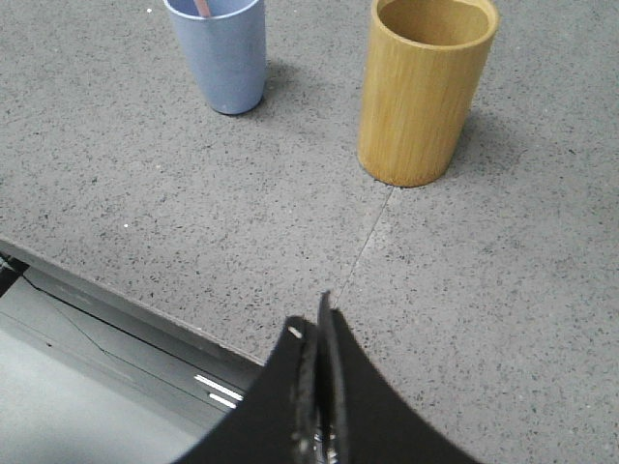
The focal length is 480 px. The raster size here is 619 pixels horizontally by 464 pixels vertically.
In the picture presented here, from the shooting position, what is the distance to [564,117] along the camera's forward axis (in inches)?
17.24

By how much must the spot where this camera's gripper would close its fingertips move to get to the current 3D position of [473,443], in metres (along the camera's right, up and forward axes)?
(0.095, -0.098, 0.164)

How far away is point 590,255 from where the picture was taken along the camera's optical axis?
0.352 meters

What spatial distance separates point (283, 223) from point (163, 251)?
0.307 feet

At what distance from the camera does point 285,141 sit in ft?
1.402

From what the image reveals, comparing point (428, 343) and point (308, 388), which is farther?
point (428, 343)

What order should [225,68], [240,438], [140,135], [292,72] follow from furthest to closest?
[292,72], [140,135], [225,68], [240,438]

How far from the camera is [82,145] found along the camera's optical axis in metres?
0.430

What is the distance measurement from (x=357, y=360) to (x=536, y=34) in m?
0.535

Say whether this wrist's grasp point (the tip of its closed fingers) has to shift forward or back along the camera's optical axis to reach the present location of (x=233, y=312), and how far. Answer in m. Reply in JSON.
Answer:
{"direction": "forward", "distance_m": 0.214}

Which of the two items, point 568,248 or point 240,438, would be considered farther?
point 568,248

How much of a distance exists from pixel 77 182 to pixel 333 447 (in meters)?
0.389

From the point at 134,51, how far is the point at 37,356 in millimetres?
955

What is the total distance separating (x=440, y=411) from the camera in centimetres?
29.1

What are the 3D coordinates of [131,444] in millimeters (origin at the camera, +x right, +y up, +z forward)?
(-381, -485, 1043)

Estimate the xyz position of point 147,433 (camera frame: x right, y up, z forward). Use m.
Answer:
(-0.349, -0.467, 1.055)

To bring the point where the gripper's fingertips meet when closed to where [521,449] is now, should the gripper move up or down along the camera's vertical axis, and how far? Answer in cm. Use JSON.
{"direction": "down", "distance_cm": 10.1}

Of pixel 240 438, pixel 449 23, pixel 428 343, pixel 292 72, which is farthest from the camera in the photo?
pixel 292 72

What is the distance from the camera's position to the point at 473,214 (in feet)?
1.236

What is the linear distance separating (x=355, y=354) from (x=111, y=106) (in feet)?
1.436

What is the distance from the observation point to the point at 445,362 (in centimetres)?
30.8

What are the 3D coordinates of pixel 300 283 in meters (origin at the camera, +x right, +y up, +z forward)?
(-0.004, -0.045, 0.344)

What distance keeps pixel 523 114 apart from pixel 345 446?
443 millimetres

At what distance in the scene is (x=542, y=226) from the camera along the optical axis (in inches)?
14.49

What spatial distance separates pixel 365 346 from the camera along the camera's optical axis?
31.6cm

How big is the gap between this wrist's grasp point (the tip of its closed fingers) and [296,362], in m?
0.029

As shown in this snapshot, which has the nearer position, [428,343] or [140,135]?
[428,343]
